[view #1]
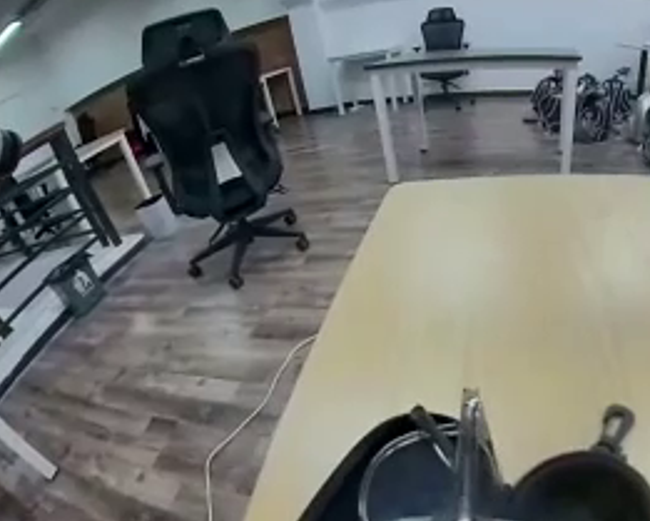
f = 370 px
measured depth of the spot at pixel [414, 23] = 14.3ft
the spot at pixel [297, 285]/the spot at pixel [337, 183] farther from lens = the spot at pixel [337, 183]
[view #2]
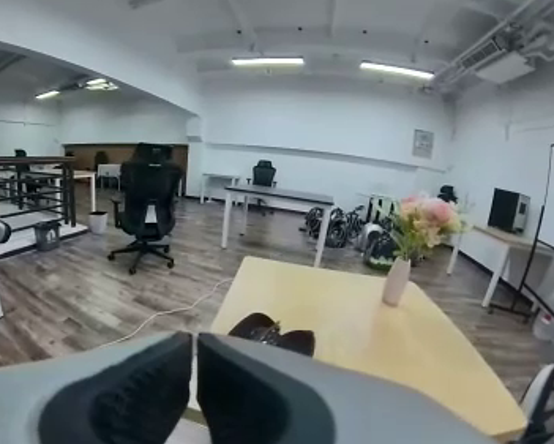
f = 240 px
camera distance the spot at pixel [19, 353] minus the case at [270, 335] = 0.9ft
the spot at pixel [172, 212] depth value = 6.7ft
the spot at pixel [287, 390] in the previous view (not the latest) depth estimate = 4.2ft
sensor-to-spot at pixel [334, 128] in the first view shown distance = 14.6ft
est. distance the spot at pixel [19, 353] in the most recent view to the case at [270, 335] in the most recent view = 4.7ft
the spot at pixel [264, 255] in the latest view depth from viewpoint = 9.8ft
